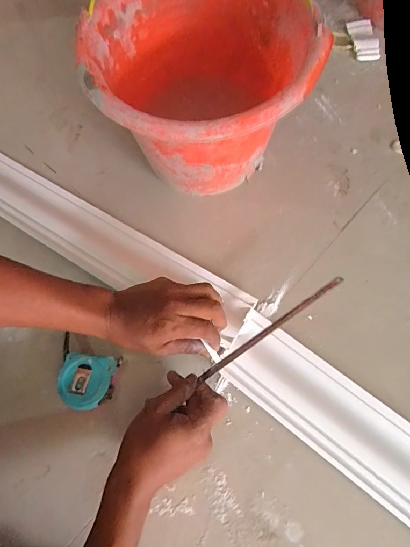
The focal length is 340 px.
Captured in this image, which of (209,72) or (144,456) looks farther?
(209,72)

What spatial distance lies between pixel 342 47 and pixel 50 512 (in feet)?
2.837

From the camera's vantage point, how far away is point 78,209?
511 mm

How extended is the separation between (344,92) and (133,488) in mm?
685

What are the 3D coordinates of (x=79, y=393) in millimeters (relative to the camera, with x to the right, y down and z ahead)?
(-148, 141, 402)

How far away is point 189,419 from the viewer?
1.159ft

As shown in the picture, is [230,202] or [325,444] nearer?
[325,444]

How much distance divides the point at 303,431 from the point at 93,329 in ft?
0.872

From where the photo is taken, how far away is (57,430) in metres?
0.422

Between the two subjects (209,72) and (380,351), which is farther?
(209,72)

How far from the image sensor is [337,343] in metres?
0.449

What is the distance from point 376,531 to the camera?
0.369 m

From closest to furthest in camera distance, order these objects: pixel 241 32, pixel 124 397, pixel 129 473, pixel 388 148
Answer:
pixel 129 473, pixel 124 397, pixel 241 32, pixel 388 148

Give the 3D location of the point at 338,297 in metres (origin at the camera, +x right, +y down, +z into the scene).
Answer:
(0.182, 0.033, 0.472)

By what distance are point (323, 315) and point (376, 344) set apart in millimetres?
76

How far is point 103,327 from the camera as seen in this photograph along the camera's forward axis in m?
0.380

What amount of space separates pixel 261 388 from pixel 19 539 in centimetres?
31.9

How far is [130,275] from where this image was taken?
46.9cm

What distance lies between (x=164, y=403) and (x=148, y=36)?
50.3 cm

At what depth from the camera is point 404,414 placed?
1.369 feet

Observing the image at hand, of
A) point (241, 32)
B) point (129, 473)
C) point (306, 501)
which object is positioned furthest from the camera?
point (241, 32)

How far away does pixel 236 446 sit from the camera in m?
0.408

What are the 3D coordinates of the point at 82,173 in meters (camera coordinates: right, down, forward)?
(-0.204, -0.166, 0.567)
